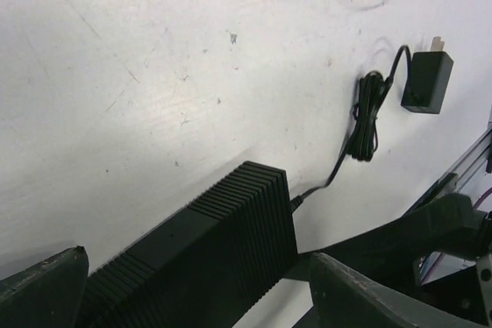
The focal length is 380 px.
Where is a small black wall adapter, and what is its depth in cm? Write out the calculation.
Pixel: (431, 63)
Opposite edges: (419, 112), (438, 37)
Span in the image = sqrt((438 - 419)**2 + (112 - 37)**2) = 77 px
Real span ~ 6.7 cm
Distance = focal length * real span / span in the image = 380 * 6.7 / 77 = 33.1 cm
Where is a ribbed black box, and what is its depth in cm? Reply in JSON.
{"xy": [171, 294], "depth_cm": 16.6}
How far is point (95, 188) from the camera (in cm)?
15.6
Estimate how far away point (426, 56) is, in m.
0.34
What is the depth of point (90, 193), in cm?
15.6
